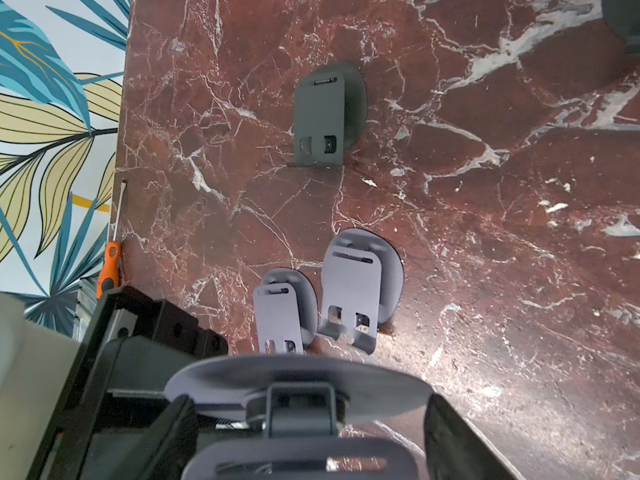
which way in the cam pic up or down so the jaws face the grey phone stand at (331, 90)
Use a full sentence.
Per the wrist feed, pointing the jaws at the grey phone stand at (331, 90) needs a move up.
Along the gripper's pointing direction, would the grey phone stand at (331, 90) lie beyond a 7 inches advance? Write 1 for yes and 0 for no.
1
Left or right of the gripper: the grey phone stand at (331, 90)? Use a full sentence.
With the gripper as reference, the grey phone stand at (331, 90) sits to the right.
